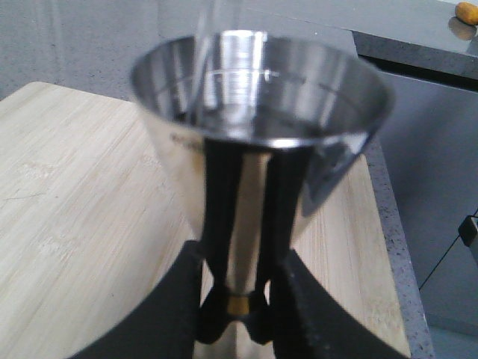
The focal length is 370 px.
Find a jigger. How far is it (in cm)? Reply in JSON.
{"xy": [286, 111], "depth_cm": 11.8}
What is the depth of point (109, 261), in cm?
19.2
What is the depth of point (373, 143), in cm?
36.3
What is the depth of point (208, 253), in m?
0.094
